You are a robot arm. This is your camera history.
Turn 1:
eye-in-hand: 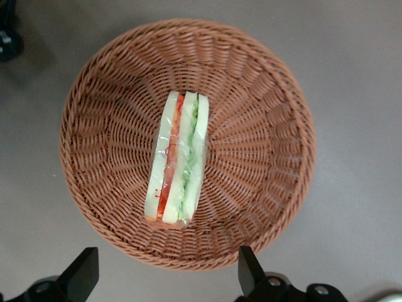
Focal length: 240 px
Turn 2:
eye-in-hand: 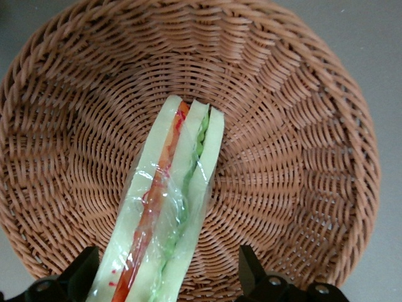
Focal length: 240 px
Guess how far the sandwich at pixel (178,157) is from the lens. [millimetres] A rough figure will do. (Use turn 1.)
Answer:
247 millimetres.
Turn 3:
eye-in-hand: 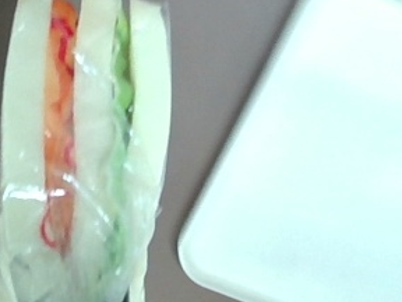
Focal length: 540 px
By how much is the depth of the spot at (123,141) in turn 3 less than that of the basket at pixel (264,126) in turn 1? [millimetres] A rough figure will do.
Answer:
176 millimetres.
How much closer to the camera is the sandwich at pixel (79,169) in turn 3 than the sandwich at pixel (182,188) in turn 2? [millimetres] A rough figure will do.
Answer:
28 millimetres.
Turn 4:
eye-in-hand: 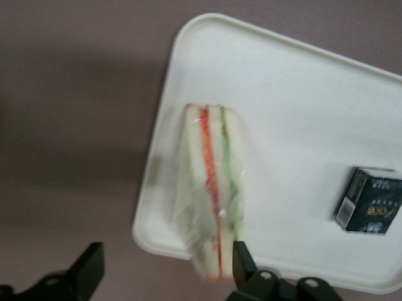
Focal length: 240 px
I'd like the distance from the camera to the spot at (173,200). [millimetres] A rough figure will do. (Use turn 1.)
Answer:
227 millimetres.
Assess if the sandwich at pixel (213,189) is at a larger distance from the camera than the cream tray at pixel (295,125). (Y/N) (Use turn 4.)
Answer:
N.
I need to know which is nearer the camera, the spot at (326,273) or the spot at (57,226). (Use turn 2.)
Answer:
The spot at (326,273).
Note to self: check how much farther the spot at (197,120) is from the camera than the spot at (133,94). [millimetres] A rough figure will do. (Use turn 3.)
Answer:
262 millimetres.
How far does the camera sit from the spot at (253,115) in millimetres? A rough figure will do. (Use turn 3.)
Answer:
397 millimetres.
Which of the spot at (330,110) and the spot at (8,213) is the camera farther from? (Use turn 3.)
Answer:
The spot at (330,110).
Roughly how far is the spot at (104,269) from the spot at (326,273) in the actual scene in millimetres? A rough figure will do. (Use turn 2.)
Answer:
165 millimetres.
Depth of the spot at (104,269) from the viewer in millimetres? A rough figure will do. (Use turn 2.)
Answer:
133 millimetres.
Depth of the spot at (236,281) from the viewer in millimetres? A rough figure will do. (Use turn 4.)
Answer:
138 millimetres.
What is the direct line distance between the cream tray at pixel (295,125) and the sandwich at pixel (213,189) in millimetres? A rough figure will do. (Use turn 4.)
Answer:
118 millimetres.
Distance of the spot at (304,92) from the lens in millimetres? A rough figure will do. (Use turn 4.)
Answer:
244 millimetres.
